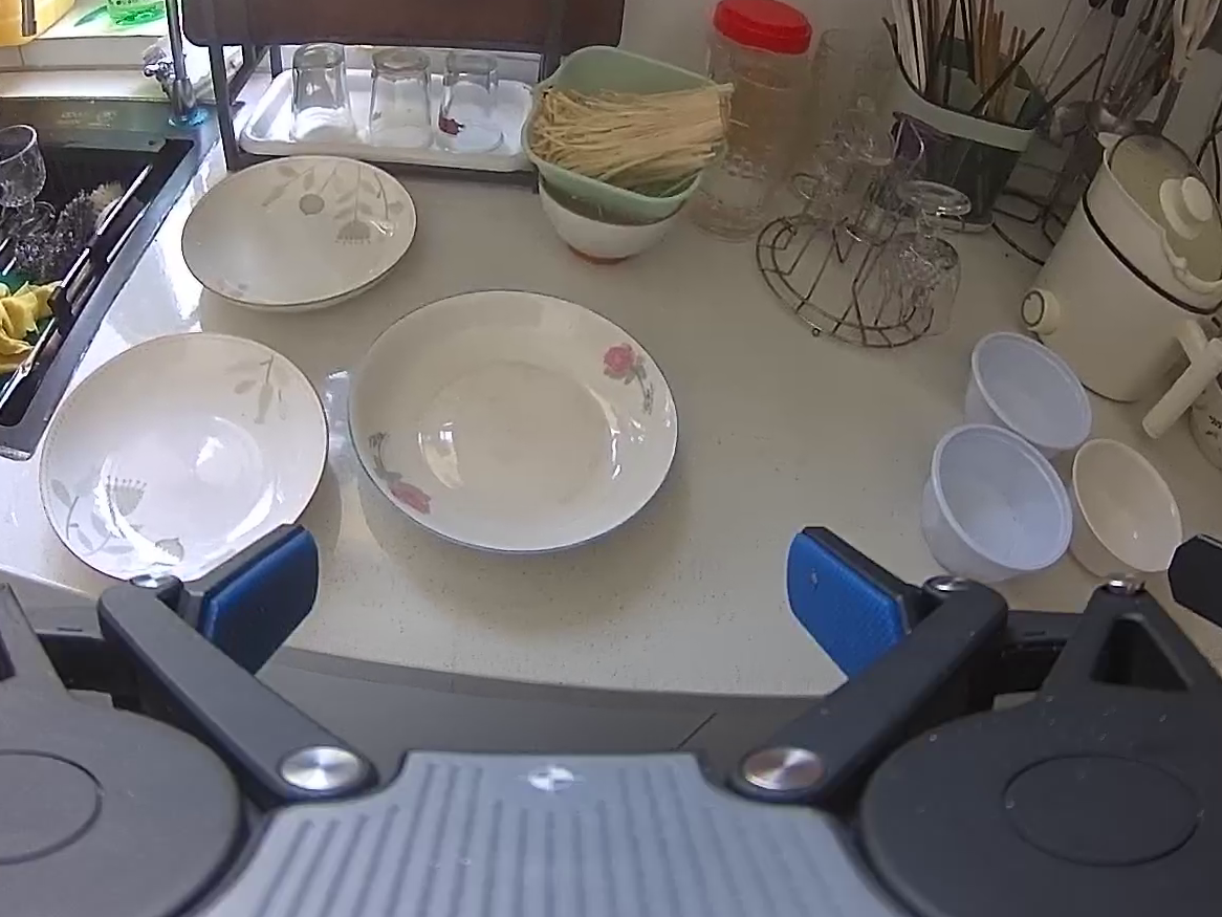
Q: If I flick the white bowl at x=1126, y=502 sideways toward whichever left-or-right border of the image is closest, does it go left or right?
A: right
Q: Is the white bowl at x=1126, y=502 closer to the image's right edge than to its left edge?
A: yes
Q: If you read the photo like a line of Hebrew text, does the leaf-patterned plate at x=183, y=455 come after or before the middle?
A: after
